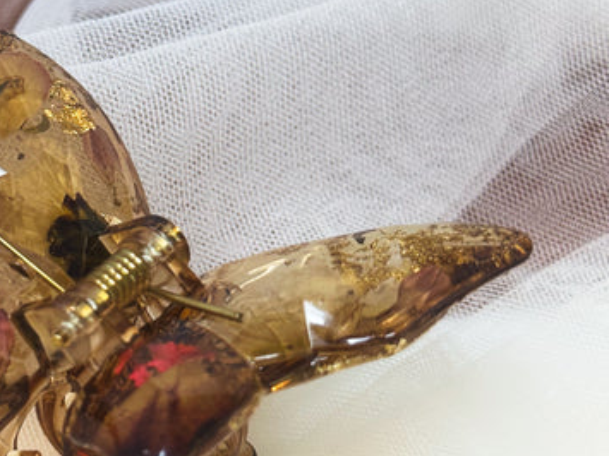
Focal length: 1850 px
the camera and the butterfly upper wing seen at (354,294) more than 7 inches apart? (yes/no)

yes

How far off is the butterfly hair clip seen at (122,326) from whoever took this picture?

Its depth is about 21.6 centimeters.

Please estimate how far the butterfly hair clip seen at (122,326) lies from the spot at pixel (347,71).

My estimate is 7.3 centimeters.

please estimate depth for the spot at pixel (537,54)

27.3 centimeters.

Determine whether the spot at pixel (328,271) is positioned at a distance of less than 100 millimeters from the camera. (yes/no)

no

